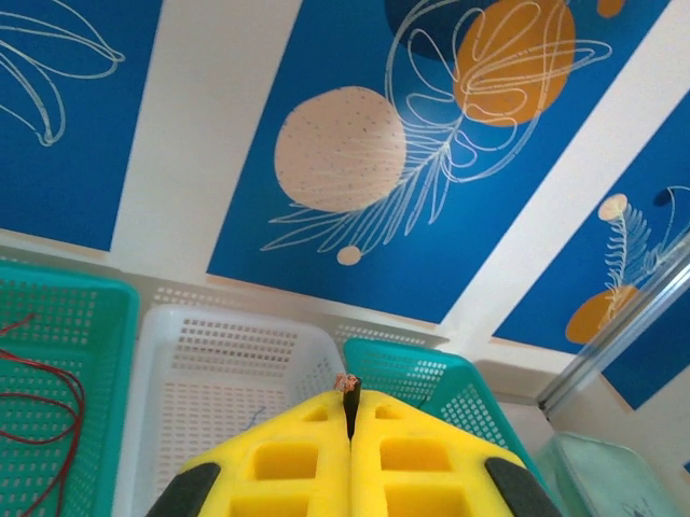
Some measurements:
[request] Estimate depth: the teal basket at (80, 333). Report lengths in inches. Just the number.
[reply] 21.3
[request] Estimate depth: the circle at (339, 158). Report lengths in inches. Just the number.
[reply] 21.4
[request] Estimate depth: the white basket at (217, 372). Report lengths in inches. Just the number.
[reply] 23.8
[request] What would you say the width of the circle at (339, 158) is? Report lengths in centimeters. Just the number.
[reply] 17.0
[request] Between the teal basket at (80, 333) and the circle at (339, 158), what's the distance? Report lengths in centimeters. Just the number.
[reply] 40.2
